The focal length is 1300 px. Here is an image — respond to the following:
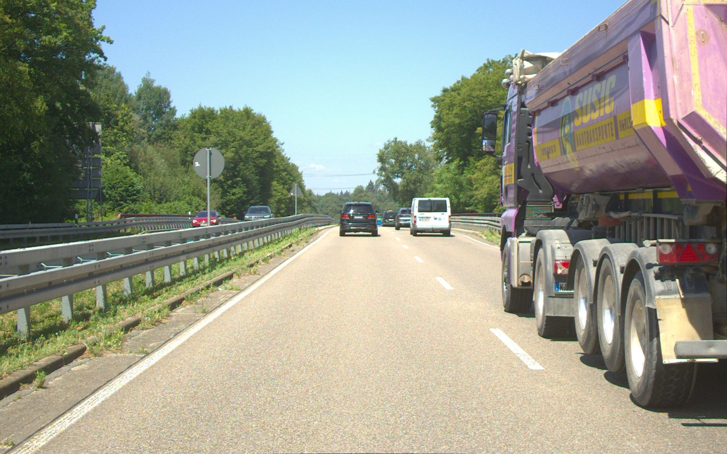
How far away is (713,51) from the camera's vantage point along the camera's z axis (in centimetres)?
768

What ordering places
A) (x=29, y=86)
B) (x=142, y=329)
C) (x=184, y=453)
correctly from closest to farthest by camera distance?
(x=184, y=453) < (x=142, y=329) < (x=29, y=86)

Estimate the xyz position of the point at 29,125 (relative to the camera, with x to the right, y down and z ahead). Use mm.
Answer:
(-14214, -4140, 55611)

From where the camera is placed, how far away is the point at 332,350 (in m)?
13.6

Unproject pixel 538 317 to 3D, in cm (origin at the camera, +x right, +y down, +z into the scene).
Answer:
(238, 127, 1743)

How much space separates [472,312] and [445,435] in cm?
1014

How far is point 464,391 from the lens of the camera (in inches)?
423

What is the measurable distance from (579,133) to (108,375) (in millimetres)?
5396

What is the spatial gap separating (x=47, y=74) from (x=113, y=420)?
50.7 metres

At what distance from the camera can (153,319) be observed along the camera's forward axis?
15.9 m

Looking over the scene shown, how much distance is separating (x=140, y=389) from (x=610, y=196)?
6.26 m

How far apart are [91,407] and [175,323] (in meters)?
6.87

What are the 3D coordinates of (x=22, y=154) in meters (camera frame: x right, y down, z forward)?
(-15.54, -3.09, 59.56)

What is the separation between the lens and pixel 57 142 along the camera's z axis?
58.7m

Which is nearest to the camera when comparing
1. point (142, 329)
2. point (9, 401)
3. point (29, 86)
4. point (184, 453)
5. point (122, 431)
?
point (184, 453)

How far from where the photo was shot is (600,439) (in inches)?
342

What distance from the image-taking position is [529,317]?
57.1 ft

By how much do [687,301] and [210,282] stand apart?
51.0 ft

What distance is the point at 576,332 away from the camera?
537 inches

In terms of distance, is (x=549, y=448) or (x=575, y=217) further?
(x=575, y=217)

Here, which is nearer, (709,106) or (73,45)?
(709,106)

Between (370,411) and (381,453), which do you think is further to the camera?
(370,411)

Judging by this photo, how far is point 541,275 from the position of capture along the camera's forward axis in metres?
16.6
